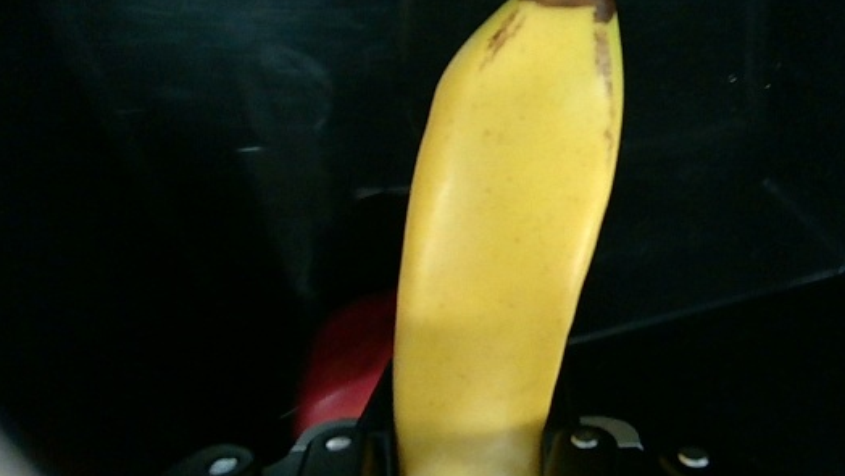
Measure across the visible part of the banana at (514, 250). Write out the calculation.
Real span ≈ 3.3 cm
Endpoints: (406, 228), (588, 265)
Apparent span = √((588 - 406)² + (265 - 228)²) = 186 px
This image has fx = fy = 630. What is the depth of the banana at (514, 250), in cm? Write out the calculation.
Depth = focal length × real span / apparent span = 630 × 3.3 / 186 = 11.2 cm
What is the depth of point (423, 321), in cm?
11.4
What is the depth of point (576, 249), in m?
0.11
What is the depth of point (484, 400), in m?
0.12
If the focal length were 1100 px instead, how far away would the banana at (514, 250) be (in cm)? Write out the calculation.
Depth = focal length × real span / apparent span = 1100 × 3.3 / 186 = 19.5 cm
